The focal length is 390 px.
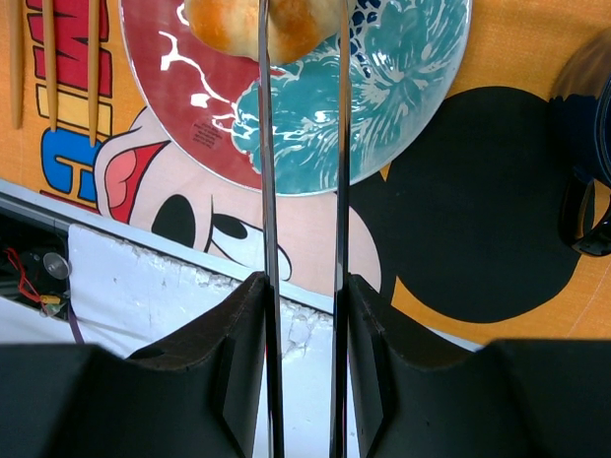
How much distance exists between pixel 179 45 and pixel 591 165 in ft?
0.822

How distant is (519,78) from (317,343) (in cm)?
25.0

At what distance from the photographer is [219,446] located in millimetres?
77

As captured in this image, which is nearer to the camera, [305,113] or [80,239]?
[305,113]

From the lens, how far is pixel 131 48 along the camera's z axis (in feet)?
0.850

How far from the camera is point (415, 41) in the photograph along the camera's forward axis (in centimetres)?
22.0

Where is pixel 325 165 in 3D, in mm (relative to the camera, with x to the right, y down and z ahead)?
(13, -42, 259)

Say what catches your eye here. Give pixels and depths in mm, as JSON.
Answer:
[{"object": "plate", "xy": [408, 101], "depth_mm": 229}, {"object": "bread", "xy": [226, 16], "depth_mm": 218}, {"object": "dark blue mug", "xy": [597, 160], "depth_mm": 163}]

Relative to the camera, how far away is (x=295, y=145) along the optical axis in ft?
0.869

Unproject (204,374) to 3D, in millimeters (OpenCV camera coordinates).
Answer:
(-17, 25, 67)

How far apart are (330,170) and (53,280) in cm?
32.3

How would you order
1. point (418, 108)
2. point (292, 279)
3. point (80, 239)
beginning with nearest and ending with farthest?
point (418, 108) → point (292, 279) → point (80, 239)

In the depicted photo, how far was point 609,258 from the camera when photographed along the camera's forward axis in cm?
24.9

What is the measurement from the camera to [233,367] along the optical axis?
0.288 feet

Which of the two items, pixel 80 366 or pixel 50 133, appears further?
pixel 50 133

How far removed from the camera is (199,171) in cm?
30.7

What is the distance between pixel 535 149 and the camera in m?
0.236

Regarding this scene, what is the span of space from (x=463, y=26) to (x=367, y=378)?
19.2cm
